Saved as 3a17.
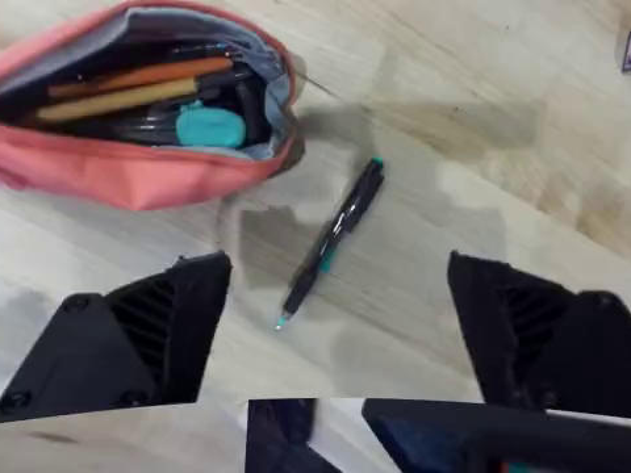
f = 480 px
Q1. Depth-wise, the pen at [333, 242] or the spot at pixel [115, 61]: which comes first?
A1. The spot at pixel [115, 61]

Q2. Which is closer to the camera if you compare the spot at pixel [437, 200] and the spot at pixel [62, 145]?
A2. The spot at pixel [62, 145]

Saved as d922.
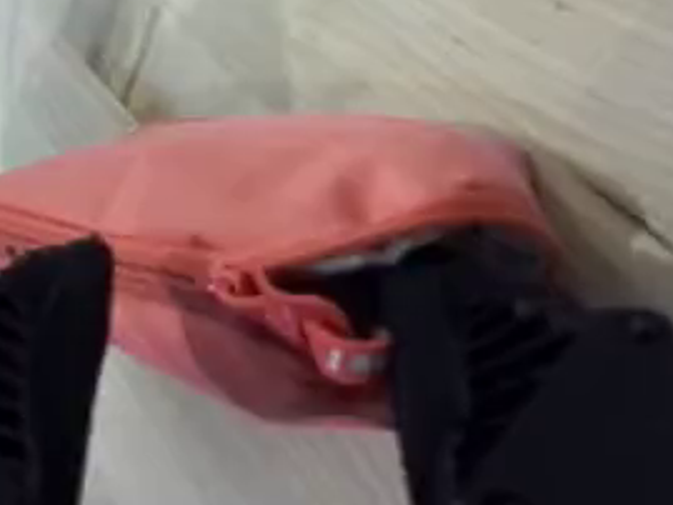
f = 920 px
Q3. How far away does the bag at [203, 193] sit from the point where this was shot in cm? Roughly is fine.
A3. 23 cm

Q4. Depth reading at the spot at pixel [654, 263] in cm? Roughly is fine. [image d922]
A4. 23 cm

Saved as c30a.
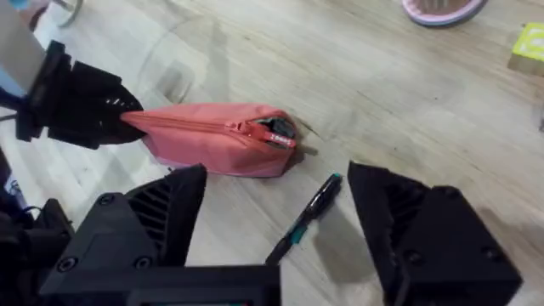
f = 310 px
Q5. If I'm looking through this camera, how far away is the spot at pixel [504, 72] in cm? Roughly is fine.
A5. 29 cm

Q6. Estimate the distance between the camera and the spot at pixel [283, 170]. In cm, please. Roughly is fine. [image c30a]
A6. 38 cm

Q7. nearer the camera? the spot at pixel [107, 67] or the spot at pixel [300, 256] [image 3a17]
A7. The spot at pixel [107, 67]

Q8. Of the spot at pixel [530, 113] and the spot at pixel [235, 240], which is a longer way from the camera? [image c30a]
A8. The spot at pixel [235, 240]

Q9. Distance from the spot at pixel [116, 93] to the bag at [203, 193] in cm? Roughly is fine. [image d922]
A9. 18 cm

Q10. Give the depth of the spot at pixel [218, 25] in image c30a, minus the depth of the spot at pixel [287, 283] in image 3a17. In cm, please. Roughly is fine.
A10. 12 cm

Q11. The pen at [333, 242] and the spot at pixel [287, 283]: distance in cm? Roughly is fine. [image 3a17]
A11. 5 cm

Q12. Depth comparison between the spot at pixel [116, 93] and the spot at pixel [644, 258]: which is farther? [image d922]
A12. The spot at pixel [116, 93]

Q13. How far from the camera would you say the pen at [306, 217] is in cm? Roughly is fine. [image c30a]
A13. 34 cm

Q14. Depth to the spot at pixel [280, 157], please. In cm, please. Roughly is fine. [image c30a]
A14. 34 cm

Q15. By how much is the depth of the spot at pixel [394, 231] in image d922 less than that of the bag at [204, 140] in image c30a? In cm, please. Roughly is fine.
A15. 13 cm

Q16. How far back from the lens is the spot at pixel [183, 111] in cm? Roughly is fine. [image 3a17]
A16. 30 cm

